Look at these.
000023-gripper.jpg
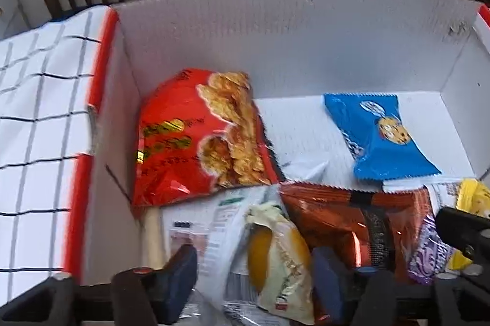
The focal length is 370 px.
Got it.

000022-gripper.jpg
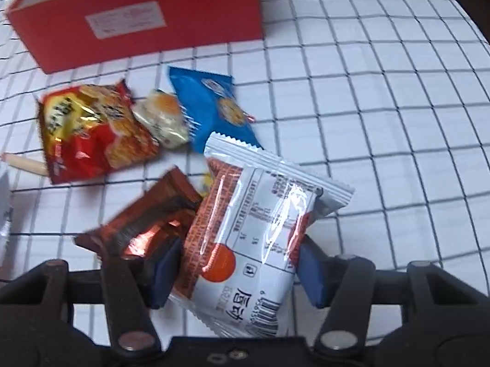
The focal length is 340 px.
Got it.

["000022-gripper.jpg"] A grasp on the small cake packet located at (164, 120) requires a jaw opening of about 3.3 cm.
